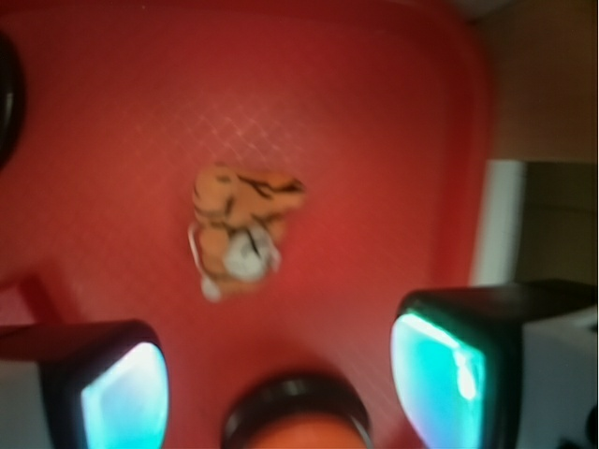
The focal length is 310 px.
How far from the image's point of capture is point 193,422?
16.0 centimetres

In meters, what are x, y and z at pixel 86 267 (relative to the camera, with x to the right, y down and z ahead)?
(-0.093, 0.018, 0.141)

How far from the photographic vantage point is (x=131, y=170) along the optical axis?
13.8 cm

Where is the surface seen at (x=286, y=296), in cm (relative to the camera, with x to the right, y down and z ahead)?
(0.1, 3.4, 15.7)

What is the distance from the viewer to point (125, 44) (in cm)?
12.8

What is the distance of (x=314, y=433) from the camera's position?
13.9cm

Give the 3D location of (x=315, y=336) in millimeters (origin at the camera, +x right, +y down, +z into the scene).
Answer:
(16, 56, 162)

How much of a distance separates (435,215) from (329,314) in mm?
76

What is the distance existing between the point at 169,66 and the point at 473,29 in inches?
5.54

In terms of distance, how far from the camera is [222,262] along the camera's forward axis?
14.0 centimetres

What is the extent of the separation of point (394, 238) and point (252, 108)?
95mm

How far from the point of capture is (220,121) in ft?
0.459

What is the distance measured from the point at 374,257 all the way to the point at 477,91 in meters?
0.094

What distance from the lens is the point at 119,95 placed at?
132mm

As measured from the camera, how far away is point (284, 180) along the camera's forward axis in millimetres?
143

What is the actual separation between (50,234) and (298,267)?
0.387ft

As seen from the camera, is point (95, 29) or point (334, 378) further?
point (334, 378)

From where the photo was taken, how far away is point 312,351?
16.3cm

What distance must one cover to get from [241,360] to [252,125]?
11.7 centimetres
